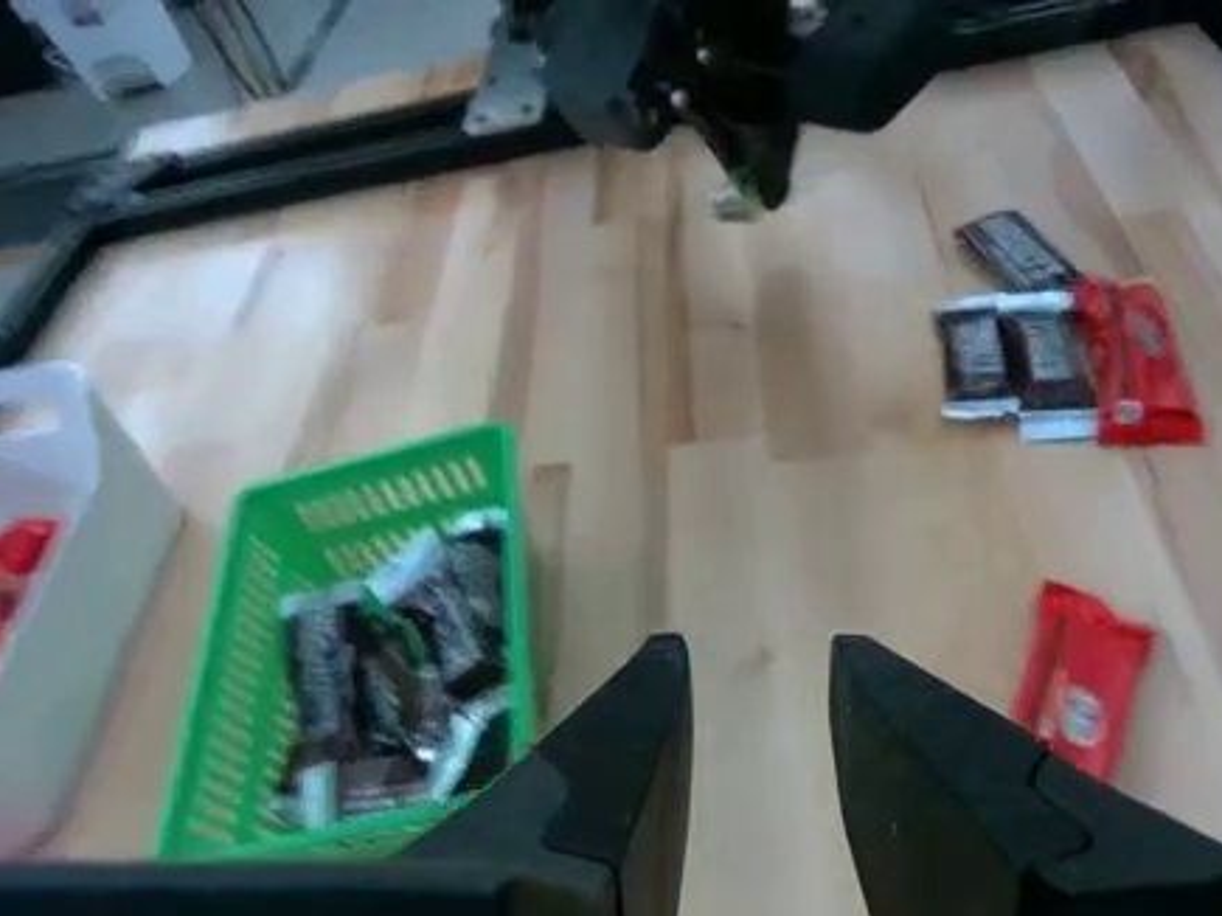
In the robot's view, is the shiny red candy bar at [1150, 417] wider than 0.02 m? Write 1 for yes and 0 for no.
1
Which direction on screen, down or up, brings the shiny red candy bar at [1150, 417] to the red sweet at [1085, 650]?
Down
